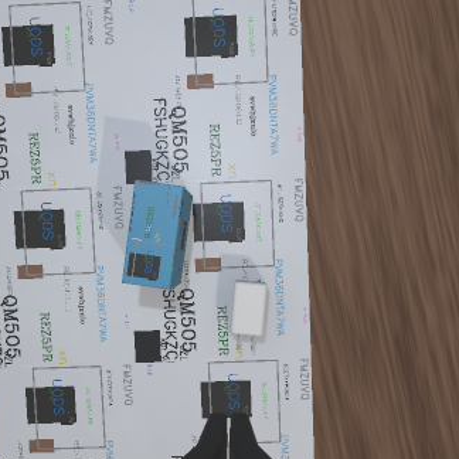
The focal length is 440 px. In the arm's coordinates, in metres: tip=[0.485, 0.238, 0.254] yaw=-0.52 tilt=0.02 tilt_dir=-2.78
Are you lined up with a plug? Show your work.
Plug: at (248, 309)
Going straight down, the gripper lands at: (238, 319)
Offset right in the picture ≈ 0.009 m
Offset up in the picture ≈ 0.009 m
Picture right, in the arm's axes = (cos(yaw), sin(yaw)) = (cos(-0.52), sin(-0.52)) = (0.868, -0.497)
Picture up, in the arm's axes = (-sin(yaw), cos(yaw)) = (0.497, 0.868)
Move = offset right × picture right + offset up × picture up = 0.009 × (0.868, -0.497) + 0.009 × (0.497, 0.868) = (0.012, 0.003) m
Goal = tip + move = (0.485, 0.238) + (0.012, 0.003) = (0.497, 0.241) m
Distance to move = √(0.012² + 0.003²) = 0.012 m
Lined up (within 0.02 m)? 0.012 < 0.02, so yes
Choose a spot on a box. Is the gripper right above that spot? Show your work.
Box: at (157, 235)
Going straight down, the gripper lands at: (238, 319)
Offset right in the picture ≈ -0.061 m
Offset up in the picture ≈ 0.070 m
Picture right, in the arm's axes = (cos(yaw), sin(yaw)) = (cos(-0.52), sin(-0.52)) = (0.868, -0.497)
Picture up, in the arm's axes = (-sin(yaw), cos(yaw)) = (0.497, 0.868)
Move = offset right × picture right + offset up × picture up = -0.061 × (0.868, -0.497) + 0.070 × (0.497, 0.868) = (-0.018, 0.091) m
Goal = tip + move = (0.485, 0.238) + (-0.018, 0.091) = (0.467, 0.329) m
Distance to move = √((-0.018)² + 0.091²) = 0.093 m
Lined up (within 0.02 m)? 0.093 ≥ 0.02, so no
